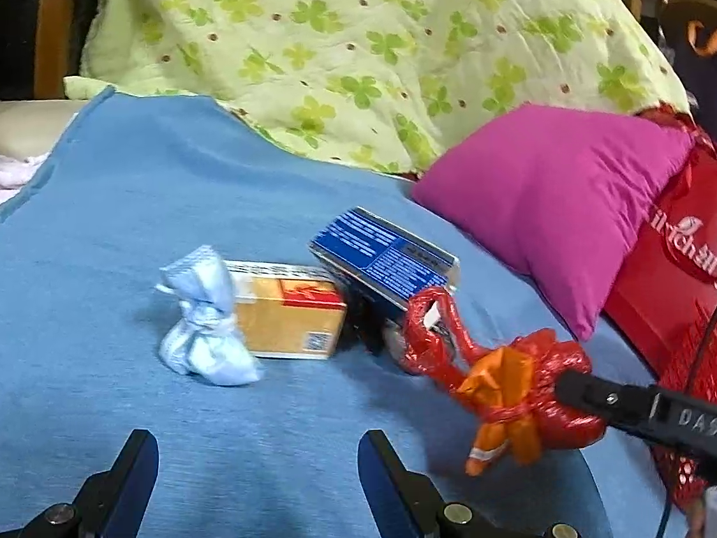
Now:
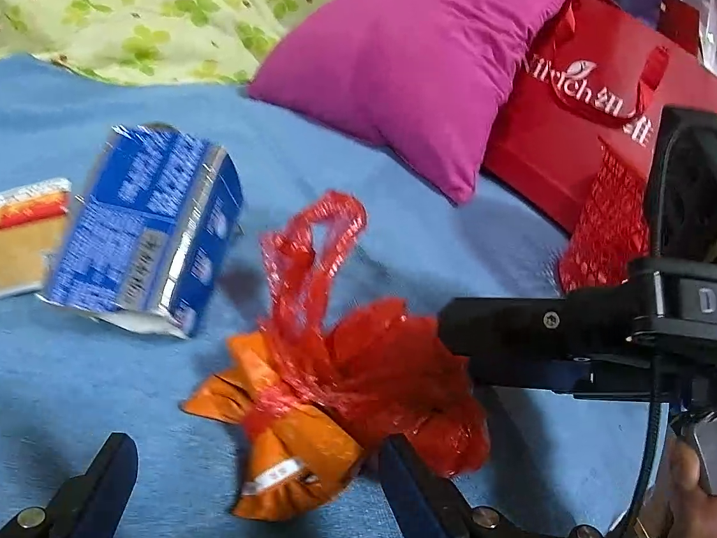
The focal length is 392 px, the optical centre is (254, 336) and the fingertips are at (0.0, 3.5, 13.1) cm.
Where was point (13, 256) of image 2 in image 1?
[281, 327]
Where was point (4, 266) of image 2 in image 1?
[268, 332]
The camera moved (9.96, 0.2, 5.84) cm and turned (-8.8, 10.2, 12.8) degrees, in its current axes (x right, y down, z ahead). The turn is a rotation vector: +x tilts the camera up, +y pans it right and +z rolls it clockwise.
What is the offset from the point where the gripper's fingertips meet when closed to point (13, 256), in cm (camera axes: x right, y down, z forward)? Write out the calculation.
In image 1: (281, 327)
Lens distortion: too large to triangulate
Estimated depth ≈ 17.9 cm
Right of the camera ≈ -13.0 cm
Down from the camera ≈ -4.3 cm
Offset = (right, down, depth) − fingertips = (-13.0, -4.3, 17.9) − (0.0, 3.5, 13.1) = (-13.0, -7.8, 4.8) cm
If I closed now, would that point be between the fingertips? no
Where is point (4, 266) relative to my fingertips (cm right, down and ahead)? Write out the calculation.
In image 1: (268, 332)
Lens distortion: too large to triangulate
Estimated depth ≈ 18.0 cm
Right of the camera ≈ -13.7 cm
Down from the camera ≈ -3.8 cm
Offset = (right, down, depth) − fingertips = (-13.7, -3.8, 18.0) − (0.0, 3.5, 13.1) = (-13.7, -7.3, 4.9) cm
If I closed now, would that point be between the fingertips? no
